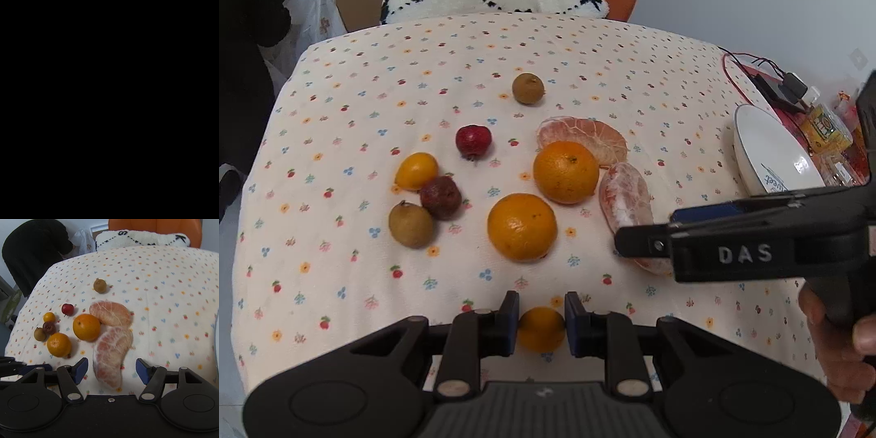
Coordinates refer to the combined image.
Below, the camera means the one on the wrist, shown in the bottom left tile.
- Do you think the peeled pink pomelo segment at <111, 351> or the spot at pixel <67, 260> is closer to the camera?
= peeled pink pomelo segment at <111, 351>
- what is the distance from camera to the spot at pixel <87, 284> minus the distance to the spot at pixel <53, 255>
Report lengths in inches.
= -21.6
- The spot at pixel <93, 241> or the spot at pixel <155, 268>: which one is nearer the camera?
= spot at pixel <155, 268>
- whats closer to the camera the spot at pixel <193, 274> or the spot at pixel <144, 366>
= spot at pixel <144, 366>
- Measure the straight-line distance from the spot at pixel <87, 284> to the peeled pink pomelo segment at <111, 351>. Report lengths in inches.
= 6.8
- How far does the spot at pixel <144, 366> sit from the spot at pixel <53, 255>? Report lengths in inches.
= 41.7
